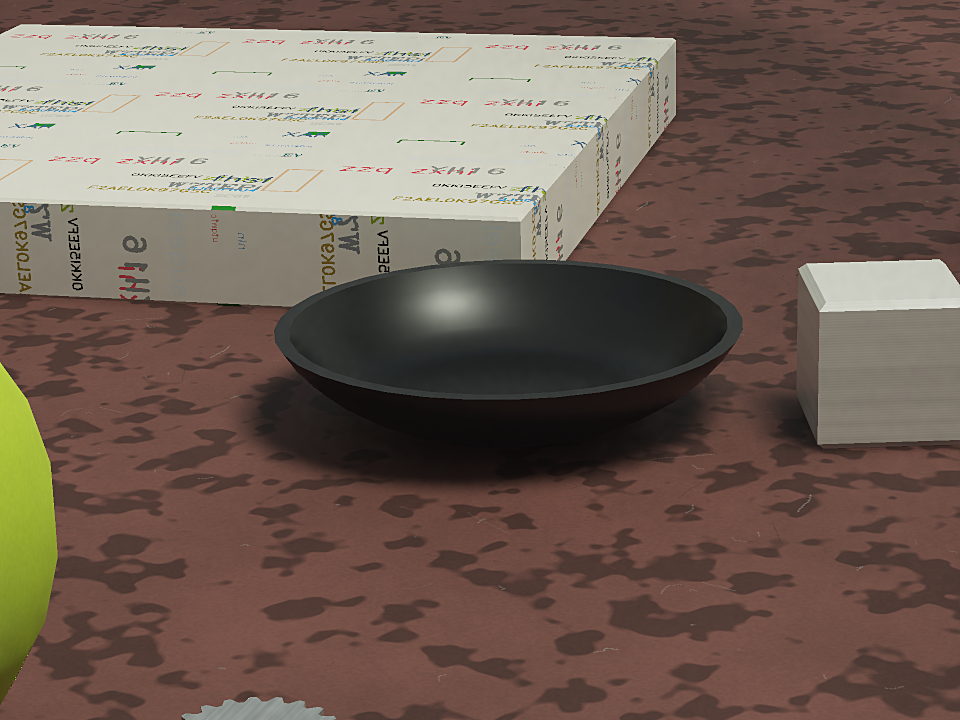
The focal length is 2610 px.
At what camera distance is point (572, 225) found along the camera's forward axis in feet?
2.06

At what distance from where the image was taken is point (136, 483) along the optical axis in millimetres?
489

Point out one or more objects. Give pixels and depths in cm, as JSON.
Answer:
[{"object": "cube", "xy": [879, 353], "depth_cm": 49.0}, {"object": "bowl", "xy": [508, 348], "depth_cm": 54.8}]

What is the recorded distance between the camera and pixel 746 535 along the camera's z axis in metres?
0.46

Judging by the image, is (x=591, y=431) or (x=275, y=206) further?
(x=275, y=206)

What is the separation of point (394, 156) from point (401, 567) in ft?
0.67

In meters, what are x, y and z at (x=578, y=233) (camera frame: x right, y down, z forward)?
(0.024, -0.031, 0.637)

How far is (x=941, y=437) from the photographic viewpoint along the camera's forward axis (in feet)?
1.63

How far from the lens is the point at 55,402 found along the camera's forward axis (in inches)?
21.08

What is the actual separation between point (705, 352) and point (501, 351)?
2.00 inches

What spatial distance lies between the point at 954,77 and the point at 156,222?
1.035 feet

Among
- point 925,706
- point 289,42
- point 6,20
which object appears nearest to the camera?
point 925,706

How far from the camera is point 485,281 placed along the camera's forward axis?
55.7 cm

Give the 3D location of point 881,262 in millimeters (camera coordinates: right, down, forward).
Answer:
(79, -19, 513)

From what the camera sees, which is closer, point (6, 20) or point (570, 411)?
point (570, 411)

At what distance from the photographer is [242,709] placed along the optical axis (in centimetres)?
37.4

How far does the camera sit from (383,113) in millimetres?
676

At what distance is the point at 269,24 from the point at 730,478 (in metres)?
0.48
